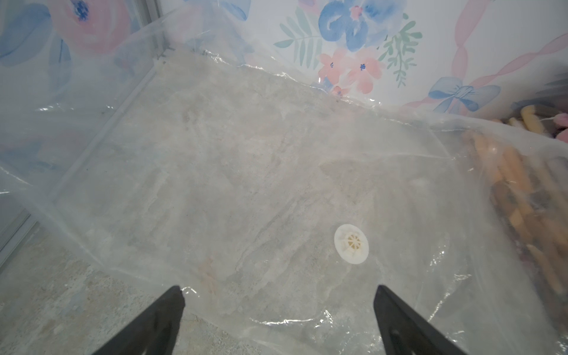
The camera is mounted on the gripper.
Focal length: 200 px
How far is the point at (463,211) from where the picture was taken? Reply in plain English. The point at (463,211) has a depth from the camera of 37.4 cm.
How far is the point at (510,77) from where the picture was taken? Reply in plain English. The point at (510,77) has a depth from the camera of 41.3 cm.
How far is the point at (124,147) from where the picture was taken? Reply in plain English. The point at (124,147) has a depth from the camera of 28.9 cm.
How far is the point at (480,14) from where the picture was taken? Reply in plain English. The point at (480,14) has a depth from the camera of 34.6 cm.
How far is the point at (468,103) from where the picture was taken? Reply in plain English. The point at (468,103) has a depth from the camera of 46.7 cm.
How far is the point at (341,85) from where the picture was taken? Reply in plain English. The point at (341,85) has a depth from the camera of 47.2 cm.
